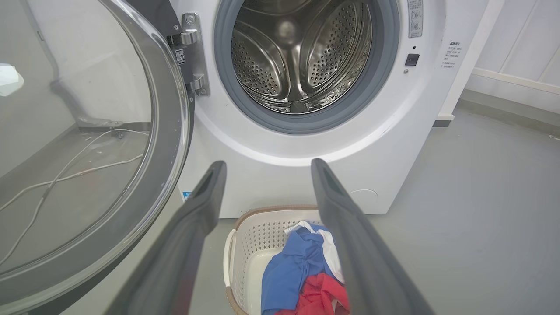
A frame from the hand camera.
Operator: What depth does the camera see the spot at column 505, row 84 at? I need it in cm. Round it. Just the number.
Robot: 136
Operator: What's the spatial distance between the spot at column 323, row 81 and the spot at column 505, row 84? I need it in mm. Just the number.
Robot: 1501
